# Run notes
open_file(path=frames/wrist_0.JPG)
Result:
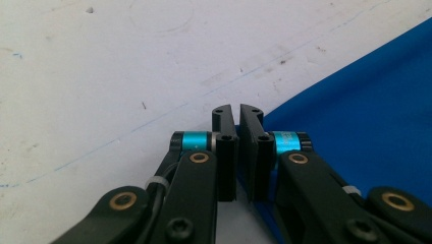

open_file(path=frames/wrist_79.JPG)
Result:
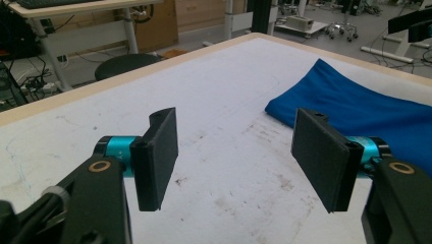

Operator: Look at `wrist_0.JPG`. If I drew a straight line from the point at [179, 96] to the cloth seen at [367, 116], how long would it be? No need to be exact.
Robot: 0.11 m or so.
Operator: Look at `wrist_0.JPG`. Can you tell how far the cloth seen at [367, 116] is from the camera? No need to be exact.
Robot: Depth: 0.13 m.
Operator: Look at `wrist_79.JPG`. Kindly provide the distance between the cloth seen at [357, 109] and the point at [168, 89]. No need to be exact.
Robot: Just about 0.32 m.
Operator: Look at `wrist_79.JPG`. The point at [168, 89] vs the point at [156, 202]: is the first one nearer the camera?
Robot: no
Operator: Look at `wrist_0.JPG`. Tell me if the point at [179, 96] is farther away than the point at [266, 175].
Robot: yes
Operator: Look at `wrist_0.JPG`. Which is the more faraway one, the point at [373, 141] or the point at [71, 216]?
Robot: The point at [373, 141].
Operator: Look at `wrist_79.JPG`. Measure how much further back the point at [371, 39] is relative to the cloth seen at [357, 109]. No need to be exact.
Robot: The gap is 2.37 m.
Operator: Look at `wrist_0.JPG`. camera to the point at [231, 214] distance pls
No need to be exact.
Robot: Its depth is about 0.10 m.
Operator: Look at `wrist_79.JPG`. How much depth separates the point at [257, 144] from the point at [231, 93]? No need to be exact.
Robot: About 0.10 m.
